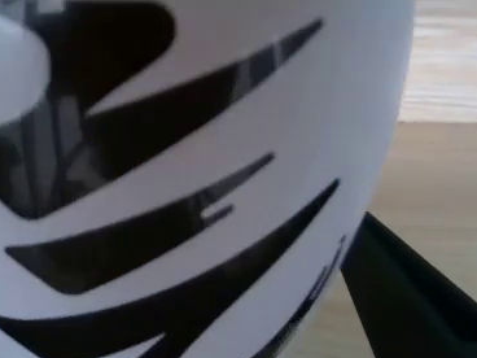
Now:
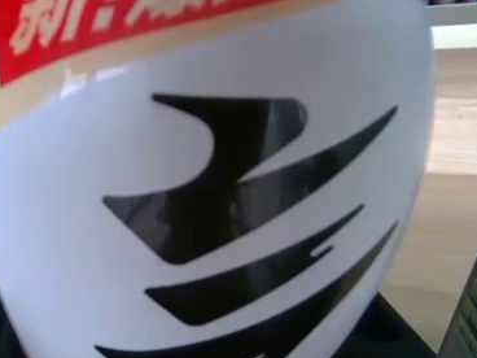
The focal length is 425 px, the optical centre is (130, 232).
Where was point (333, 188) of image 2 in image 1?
moved
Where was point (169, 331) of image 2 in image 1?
moved
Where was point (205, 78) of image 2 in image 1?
out of view
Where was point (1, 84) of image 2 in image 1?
moved
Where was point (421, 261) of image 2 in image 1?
hidden
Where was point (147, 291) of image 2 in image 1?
moved
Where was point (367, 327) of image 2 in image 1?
on the gripper
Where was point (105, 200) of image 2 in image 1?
moved
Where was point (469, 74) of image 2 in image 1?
out of view
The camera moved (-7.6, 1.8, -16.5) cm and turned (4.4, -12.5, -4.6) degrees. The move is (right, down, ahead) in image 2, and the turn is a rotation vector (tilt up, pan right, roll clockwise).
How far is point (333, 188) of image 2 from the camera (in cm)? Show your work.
In image 1: it moved, so can't triangulate
Depth ≈ 5.6 cm
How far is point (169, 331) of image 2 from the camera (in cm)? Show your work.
In image 1: it moved, so can't triangulate
Depth ≈ 6.4 cm
